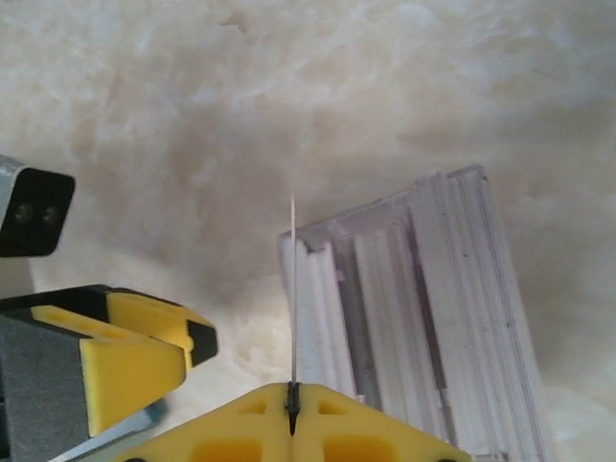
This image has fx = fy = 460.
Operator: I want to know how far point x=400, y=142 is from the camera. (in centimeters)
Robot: 24.2 centimeters
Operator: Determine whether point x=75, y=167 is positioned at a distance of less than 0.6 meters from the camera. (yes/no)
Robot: yes
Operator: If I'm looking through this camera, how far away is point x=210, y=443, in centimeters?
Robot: 7.0 centimeters
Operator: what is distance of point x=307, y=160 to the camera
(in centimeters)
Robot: 27.0 centimeters
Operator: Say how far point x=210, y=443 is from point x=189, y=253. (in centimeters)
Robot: 25.2 centimeters
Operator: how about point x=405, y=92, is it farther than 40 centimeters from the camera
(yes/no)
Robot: no
